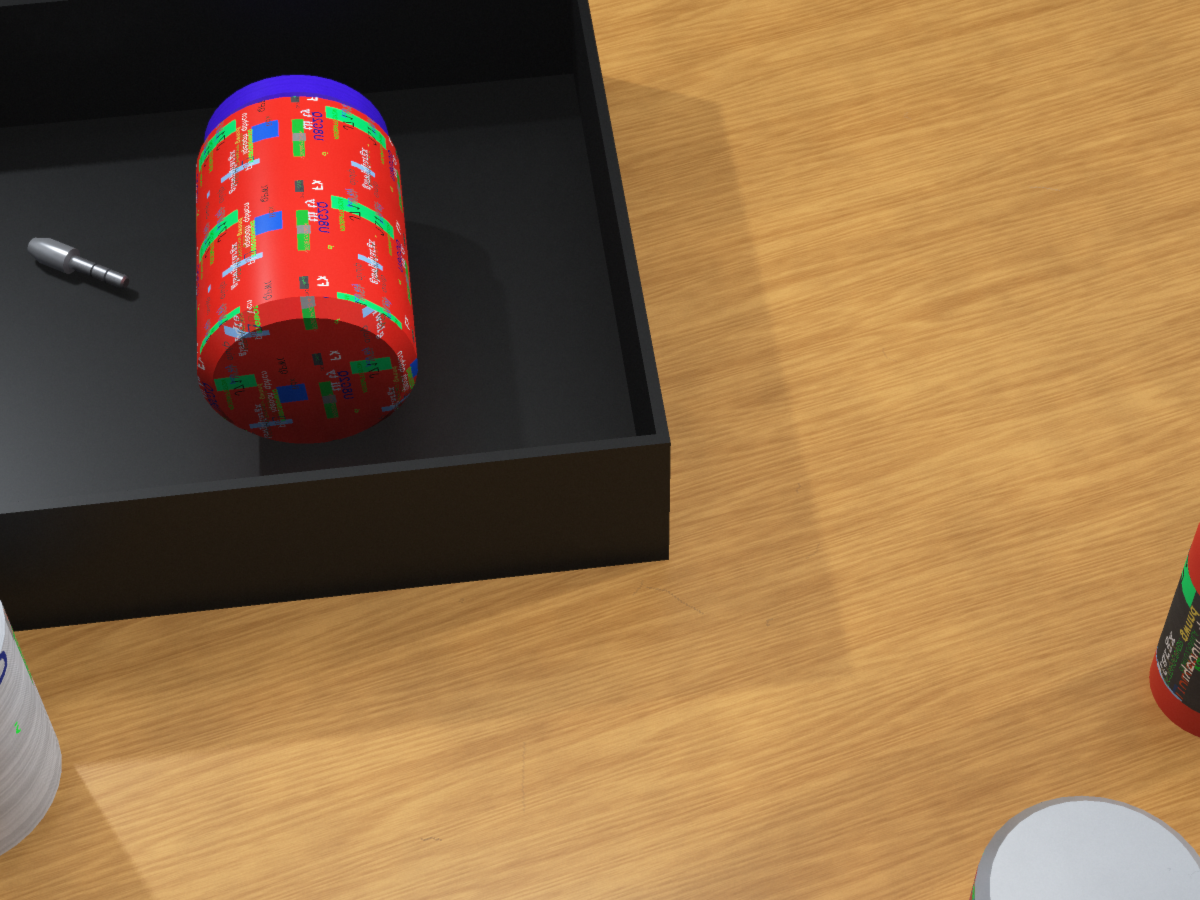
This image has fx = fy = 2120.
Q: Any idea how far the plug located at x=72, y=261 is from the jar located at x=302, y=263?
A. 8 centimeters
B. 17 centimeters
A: B. 17 centimeters
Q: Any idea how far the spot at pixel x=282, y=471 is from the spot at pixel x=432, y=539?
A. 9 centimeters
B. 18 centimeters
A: A. 9 centimeters
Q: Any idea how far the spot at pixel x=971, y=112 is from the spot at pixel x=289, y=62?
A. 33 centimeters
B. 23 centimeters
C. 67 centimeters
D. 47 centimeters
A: A. 33 centimeters
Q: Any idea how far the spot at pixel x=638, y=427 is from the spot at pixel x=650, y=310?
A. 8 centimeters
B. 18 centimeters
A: A. 8 centimeters
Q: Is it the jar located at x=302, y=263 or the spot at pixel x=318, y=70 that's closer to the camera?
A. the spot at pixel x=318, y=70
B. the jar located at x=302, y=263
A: B. the jar located at x=302, y=263
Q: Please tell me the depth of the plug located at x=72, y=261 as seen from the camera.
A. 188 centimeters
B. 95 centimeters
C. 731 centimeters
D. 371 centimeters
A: B. 95 centimeters
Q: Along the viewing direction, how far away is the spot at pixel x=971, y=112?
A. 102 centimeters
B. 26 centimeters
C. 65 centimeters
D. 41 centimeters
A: A. 102 centimeters
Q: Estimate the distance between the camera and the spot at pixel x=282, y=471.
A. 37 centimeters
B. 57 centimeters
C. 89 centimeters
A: C. 89 centimeters
